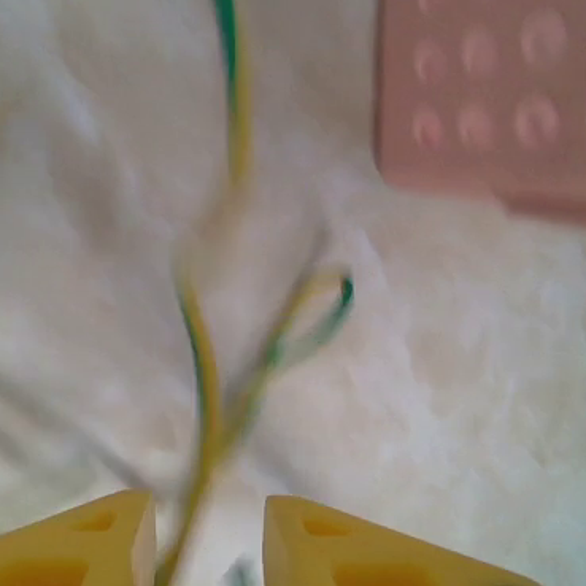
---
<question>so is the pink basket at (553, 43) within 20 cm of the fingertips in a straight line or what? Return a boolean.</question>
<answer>True</answer>
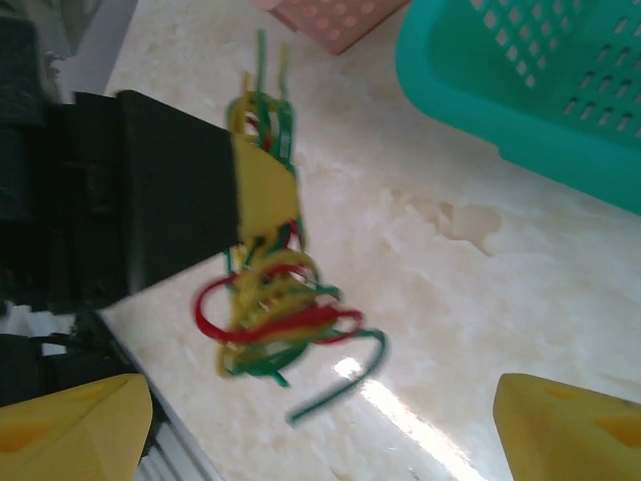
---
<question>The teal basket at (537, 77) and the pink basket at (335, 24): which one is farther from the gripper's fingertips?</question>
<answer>The pink basket.</answer>
